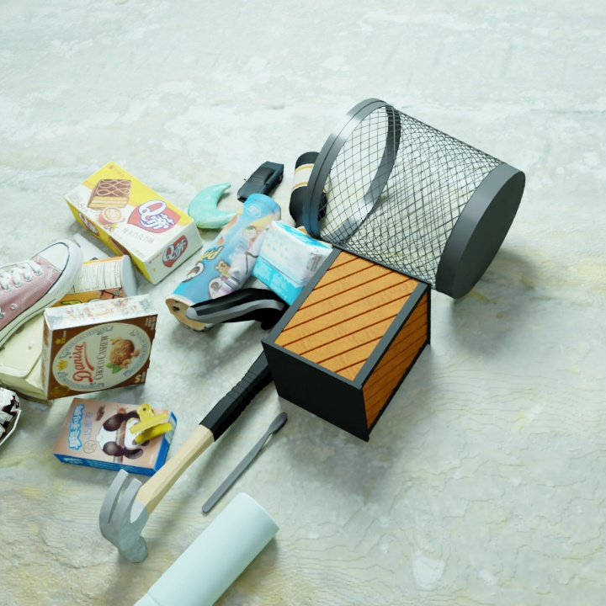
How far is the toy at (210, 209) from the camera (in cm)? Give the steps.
Opposite edges: (187, 211), (234, 212)
True size parallel to the image plane ≈ 7.7 cm
Size in the image = √((234 - 187)² + (212 - 211)²) = 47 px
Focal length ≈ 770 px
Distance from the camera = focal length × true size / size in the image = 770 × 7.7 / 47 = 126.1 cm
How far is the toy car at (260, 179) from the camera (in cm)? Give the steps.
Opposite edges: (279, 163), (243, 202)
True size parallel to the image plane ≈ 8.6 cm
Size in the image = √((279 - 243)² + (202 - 163)²) = 53 px
Distance from the camera = focal length × true size / size in the image = 770 × 8.6 / 53 = 124.9 cm
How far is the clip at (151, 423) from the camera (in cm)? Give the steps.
Opposite edges: (130, 431), (168, 415)
True size parallel to the image plane ≈ 5.4 cm
Size in the image = √((168 - 130)² + (431 - 415)²) = 41 px
Distance from the camera = focal length × true size / size in the image = 770 × 5.4 / 41 = 101.4 cm
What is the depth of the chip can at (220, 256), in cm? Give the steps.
Opposite edges: (275, 203), (180, 322)
True size parallel to the image plane ≈ 23.1 cm
Size in the image = √((275 - 180)² + (322 - 203)²) = 152 px
Distance from the camera = focal length × true size / size in the image = 770 × 23.1 / 152 = 117.0 cm
